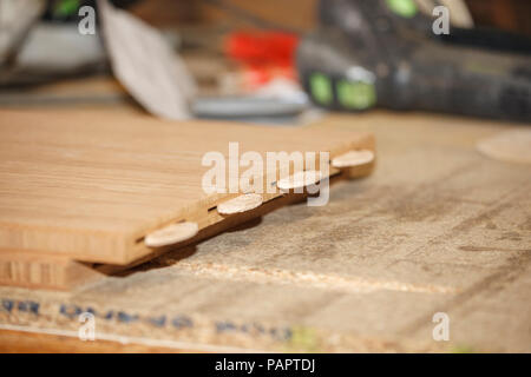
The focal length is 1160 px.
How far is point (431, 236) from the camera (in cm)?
100.3
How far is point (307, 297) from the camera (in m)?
0.893
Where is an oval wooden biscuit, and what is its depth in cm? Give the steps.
Pixel: (299, 180)
Edges: (276, 185), (320, 174)
Span in pixels = sqrt((320 - 276)**2 + (185 - 174)**2) = 45 px
Real span ~ 3.9 cm
Distance from the camera = focal length * real span / span in pixels = 1160 * 3.9 / 45 = 100.5 cm
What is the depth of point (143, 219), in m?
0.892
